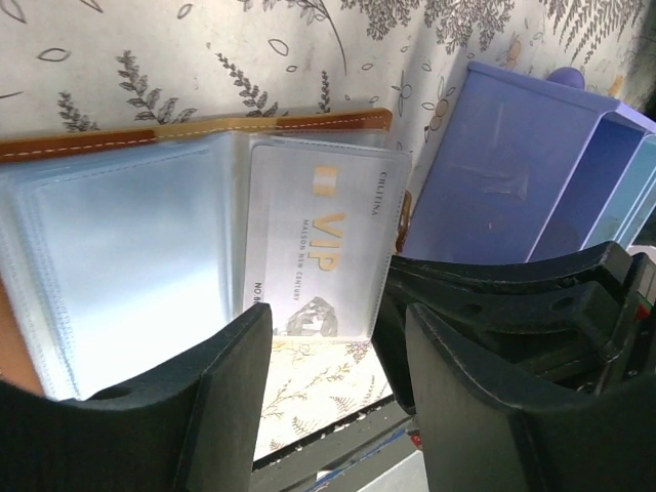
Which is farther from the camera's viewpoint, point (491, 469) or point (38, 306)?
point (38, 306)

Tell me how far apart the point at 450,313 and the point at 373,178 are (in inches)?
2.29

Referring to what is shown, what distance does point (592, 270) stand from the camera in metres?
0.14

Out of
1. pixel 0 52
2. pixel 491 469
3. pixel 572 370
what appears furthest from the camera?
pixel 572 370

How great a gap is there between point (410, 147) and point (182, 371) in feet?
0.56

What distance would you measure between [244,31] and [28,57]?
0.06 metres

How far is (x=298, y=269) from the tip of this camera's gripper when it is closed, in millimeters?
39

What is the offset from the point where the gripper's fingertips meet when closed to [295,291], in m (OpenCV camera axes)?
(-0.018, -0.001, 0.039)

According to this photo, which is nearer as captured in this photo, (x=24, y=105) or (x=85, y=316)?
(x=24, y=105)

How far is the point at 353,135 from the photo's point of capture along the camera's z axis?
18.9 centimetres

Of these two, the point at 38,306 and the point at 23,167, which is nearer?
the point at 23,167

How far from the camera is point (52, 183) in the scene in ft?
0.41

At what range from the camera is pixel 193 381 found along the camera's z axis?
0.08m

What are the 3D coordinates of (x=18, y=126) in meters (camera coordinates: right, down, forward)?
(-0.080, -0.031, 0.117)

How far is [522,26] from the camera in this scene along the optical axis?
0.767ft

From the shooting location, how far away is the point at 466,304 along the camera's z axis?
161 millimetres

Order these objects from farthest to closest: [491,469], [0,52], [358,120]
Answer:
[358,120]
[0,52]
[491,469]

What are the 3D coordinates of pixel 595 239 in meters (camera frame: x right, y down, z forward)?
(0.184, -0.005, 0.294)

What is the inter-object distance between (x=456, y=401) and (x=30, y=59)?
4.99 inches

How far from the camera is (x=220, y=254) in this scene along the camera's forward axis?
178 millimetres

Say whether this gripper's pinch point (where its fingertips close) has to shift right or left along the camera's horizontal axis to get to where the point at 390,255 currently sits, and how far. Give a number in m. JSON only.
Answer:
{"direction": "right", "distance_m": 0.022}

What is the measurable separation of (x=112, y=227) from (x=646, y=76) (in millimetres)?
464

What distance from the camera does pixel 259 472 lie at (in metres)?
0.29

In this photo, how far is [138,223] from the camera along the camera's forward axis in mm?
149

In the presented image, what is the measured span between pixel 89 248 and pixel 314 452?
0.820 ft

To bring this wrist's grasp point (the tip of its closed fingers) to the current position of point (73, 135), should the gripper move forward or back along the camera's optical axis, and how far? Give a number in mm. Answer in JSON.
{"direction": "back", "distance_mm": 24}

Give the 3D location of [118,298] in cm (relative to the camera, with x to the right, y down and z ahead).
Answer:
(-7.4, 1.9, 15.8)
